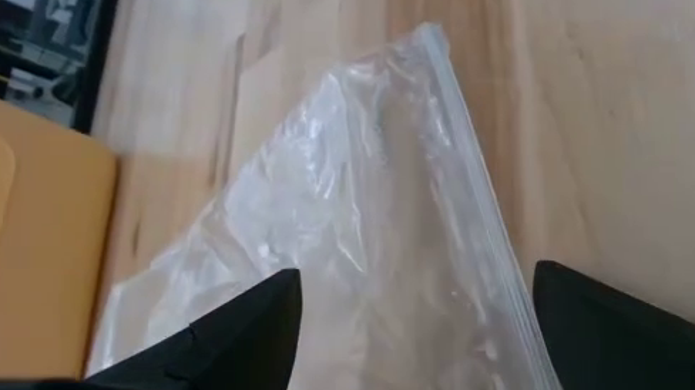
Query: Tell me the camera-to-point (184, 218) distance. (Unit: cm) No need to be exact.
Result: 30
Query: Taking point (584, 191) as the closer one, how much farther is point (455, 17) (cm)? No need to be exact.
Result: 5
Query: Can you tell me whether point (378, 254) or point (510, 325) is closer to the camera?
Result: point (510, 325)
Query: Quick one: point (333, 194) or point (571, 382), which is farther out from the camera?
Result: point (333, 194)
